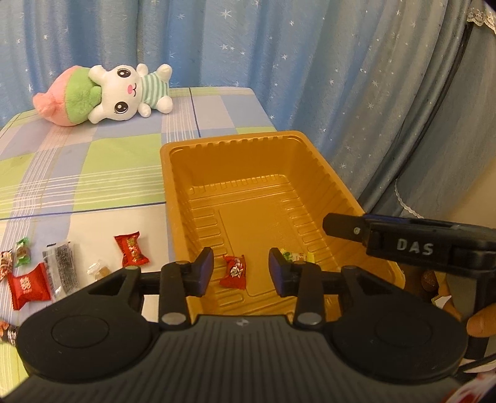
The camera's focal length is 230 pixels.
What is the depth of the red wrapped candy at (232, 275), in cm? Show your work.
Actual size ≈ 3.6 cm
Opposite edges: (232, 255), (232, 288)
Size in pixels = 288 − 255 = 33 px
Depth = focal length × actual size ÷ size in pixels = 230 × 3.6 ÷ 33 = 25.1 cm
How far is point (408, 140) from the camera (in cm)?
91.1
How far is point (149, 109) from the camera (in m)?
0.452
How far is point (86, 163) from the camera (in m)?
0.343
